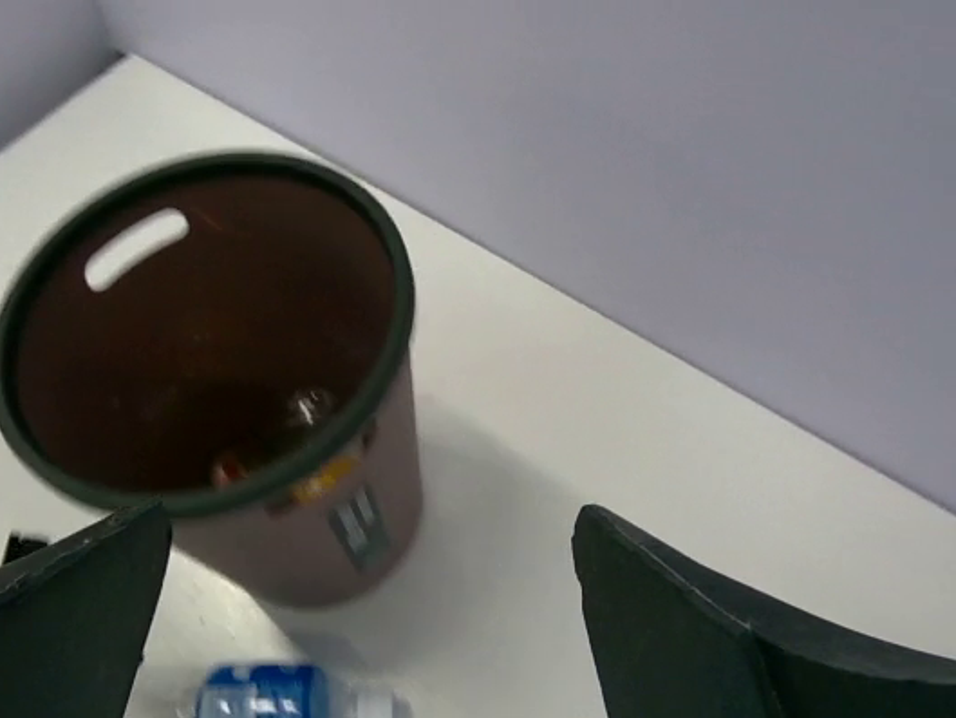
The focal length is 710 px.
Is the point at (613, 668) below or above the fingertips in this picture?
Below.
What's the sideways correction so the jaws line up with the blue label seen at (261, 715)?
Left 7.2 cm.
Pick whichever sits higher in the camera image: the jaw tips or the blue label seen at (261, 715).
The jaw tips.
